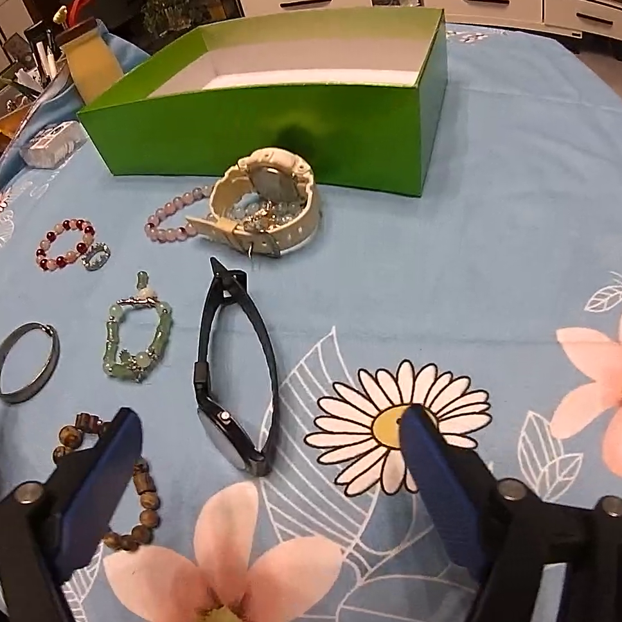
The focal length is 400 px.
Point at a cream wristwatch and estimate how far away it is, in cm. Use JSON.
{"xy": [290, 185], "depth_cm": 22.0}
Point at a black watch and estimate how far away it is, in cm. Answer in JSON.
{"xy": [225, 432], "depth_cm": 13.5}
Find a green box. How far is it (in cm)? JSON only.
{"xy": [347, 89], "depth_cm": 18.2}
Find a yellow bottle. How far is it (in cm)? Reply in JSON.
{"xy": [93, 66], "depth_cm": 42.2}
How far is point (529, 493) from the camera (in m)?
0.07
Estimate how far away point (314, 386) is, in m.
0.17
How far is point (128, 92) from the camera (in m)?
0.32
